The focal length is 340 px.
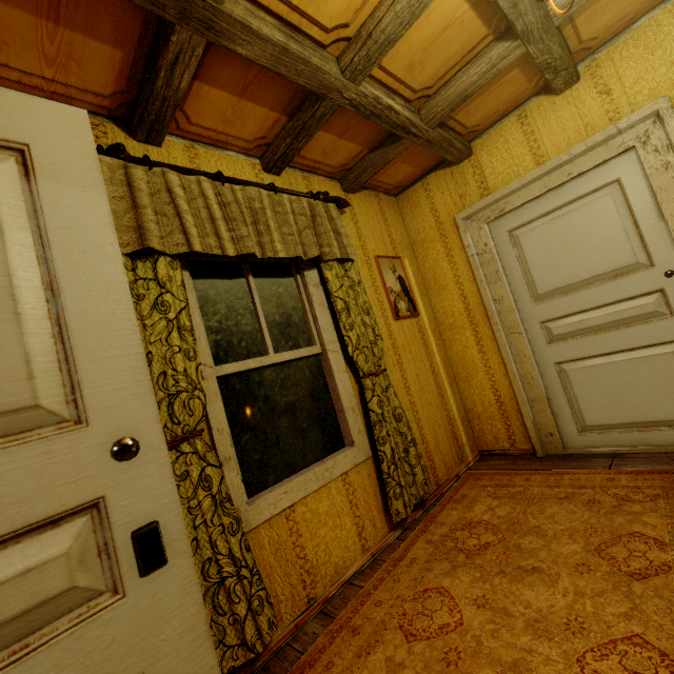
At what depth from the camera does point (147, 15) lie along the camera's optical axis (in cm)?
144

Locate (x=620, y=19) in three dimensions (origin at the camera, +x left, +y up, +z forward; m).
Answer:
(-1.87, 2.09, 2.21)

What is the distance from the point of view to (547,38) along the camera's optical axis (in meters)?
2.03

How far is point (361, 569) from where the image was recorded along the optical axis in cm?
214

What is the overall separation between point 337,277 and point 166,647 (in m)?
2.15

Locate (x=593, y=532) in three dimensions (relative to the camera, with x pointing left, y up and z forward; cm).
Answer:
(-140, -106, 183)

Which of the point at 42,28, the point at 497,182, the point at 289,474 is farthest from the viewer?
the point at 497,182

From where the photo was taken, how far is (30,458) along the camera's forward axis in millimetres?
669

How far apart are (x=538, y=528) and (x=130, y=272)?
2.64m

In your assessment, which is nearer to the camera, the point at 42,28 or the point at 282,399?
the point at 42,28

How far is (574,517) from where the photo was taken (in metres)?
2.01

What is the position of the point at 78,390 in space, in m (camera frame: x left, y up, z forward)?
(0.58, -0.12, 0.75)

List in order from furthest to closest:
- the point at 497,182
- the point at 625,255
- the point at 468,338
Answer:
the point at 468,338, the point at 497,182, the point at 625,255

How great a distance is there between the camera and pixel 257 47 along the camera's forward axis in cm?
158

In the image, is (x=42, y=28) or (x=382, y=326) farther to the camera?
(x=382, y=326)

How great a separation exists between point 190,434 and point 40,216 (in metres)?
1.08

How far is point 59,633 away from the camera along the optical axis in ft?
2.09

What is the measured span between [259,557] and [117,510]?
127 centimetres

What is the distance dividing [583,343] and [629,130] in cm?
156

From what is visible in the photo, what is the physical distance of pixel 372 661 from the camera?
4.75 feet

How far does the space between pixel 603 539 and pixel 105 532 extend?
2246 mm

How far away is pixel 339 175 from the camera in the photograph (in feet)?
9.97
